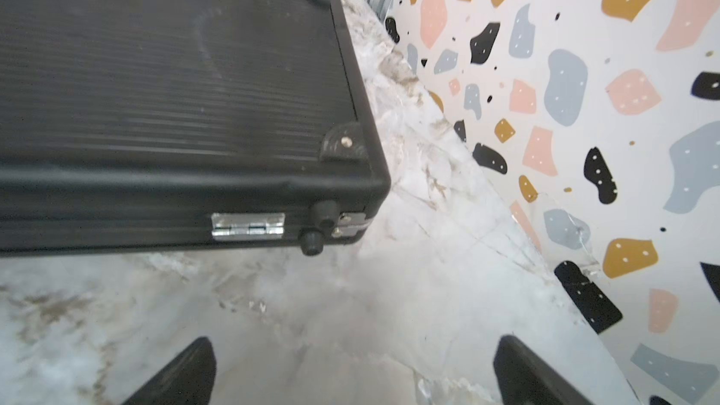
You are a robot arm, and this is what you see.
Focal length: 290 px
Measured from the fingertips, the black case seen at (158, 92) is 5 inches away.
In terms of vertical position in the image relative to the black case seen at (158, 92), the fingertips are further down.
